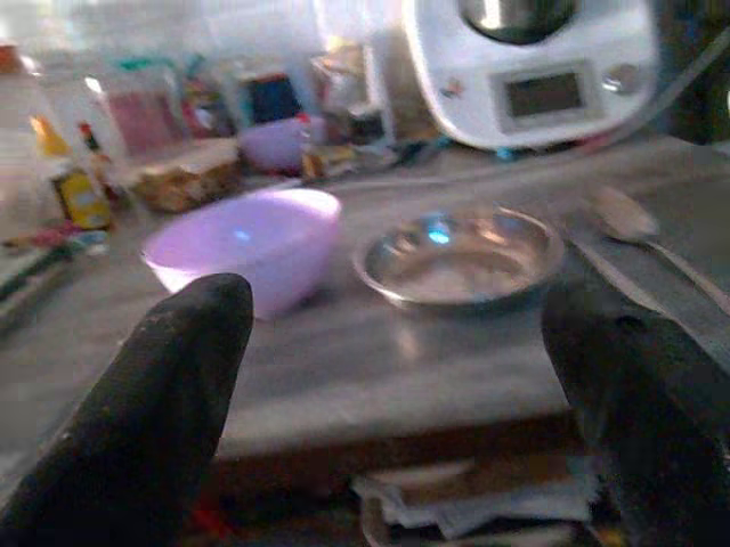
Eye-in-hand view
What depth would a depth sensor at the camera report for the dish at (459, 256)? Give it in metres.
About 0.354 meters from the camera.
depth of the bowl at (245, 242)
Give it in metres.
Its depth is about 0.380 meters.
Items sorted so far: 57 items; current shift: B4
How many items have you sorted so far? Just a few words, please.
57 items
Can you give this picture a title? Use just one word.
Kitchenware
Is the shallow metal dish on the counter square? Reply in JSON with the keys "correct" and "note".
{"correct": false, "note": "The shallow metal dish is round, not square."}
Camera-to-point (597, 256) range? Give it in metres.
Approximately 0.334 meters.
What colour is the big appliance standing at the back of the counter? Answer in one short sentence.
The appliance at the back is white.
